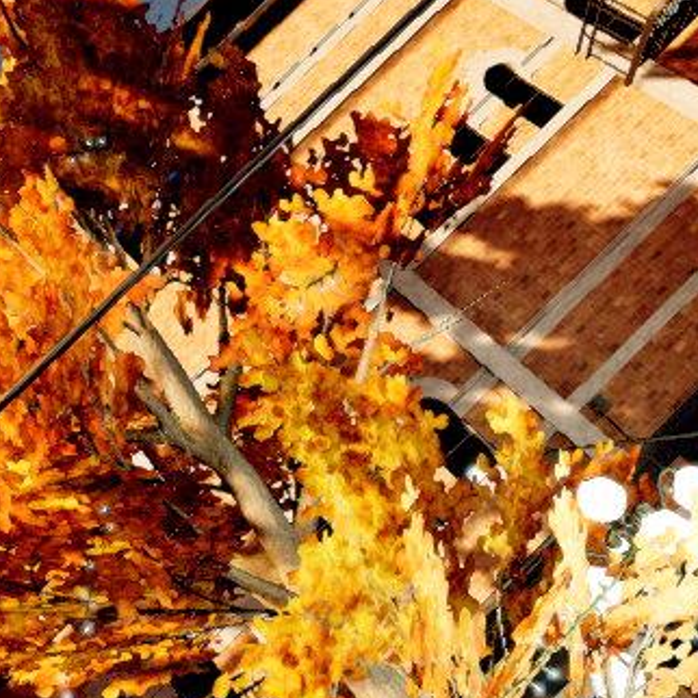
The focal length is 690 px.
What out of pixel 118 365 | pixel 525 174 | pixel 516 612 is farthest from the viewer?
pixel 525 174

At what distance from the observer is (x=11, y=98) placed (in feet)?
13.8

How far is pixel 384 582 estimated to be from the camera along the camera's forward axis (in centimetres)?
356

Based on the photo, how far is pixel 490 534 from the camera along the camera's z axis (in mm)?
4029

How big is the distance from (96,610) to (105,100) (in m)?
3.26

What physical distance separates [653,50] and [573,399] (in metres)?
4.53

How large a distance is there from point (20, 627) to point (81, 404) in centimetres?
161

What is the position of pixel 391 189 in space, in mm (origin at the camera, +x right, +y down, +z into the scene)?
(274, -1159, 5057)

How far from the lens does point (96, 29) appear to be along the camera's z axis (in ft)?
14.6

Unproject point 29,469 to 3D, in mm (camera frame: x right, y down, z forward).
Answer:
(-1201, 447, 2463)

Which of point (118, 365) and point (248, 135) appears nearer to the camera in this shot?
point (118, 365)

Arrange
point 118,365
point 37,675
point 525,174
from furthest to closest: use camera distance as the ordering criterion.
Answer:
point 525,174 > point 37,675 > point 118,365

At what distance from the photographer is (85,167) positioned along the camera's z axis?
4497 mm

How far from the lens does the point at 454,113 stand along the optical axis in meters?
3.76

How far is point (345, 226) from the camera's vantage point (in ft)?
13.6

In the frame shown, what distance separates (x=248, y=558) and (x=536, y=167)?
6.67m

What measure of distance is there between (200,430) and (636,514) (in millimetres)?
2605

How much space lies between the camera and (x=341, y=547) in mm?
3438

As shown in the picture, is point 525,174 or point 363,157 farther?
point 525,174

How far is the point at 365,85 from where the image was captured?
32.3ft

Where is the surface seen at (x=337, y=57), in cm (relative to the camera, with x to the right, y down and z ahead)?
(-22, -427, 1005)

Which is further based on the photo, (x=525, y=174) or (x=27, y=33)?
(x=525, y=174)

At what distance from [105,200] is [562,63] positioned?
7.19 meters
